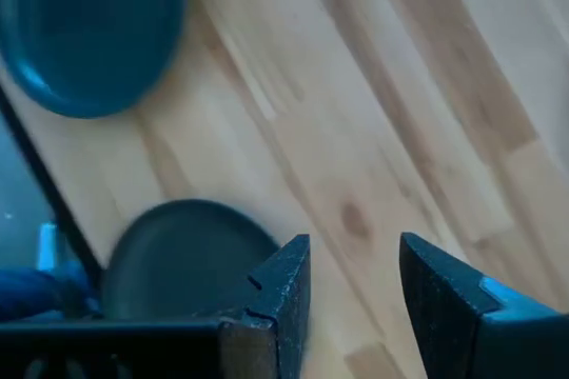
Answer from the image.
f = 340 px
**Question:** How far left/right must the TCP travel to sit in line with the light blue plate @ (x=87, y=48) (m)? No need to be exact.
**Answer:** left: 0.23 m

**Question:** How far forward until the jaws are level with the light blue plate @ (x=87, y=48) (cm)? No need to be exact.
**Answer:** 25 cm

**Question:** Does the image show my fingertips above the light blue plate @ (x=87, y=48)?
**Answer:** no

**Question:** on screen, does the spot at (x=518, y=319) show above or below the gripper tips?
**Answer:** below

